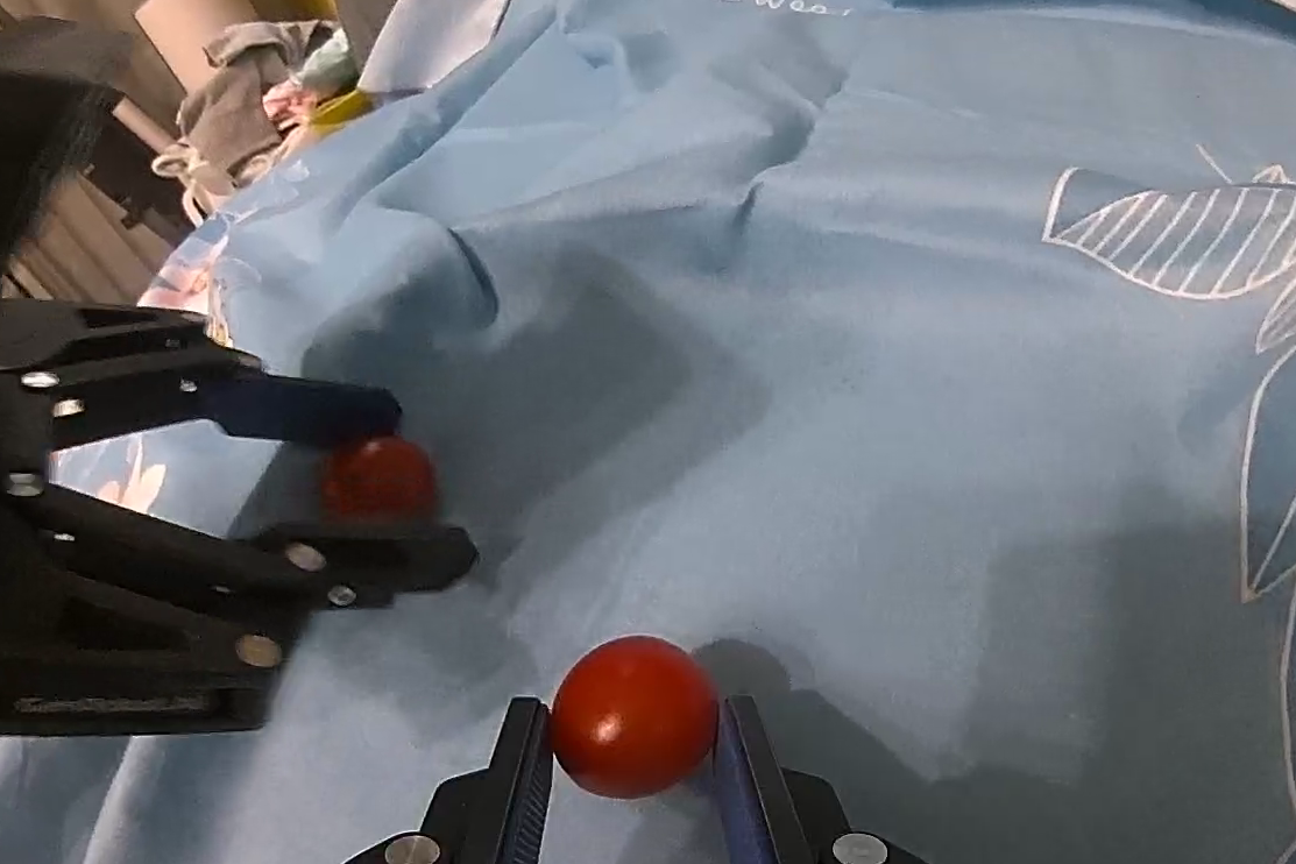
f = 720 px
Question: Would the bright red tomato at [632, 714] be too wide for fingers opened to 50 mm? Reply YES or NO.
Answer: NO

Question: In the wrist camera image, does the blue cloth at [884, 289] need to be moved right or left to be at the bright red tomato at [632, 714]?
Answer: Left

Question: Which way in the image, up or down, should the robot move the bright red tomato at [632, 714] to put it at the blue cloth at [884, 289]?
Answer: Up

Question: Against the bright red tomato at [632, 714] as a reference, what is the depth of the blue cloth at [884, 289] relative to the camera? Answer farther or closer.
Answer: Farther

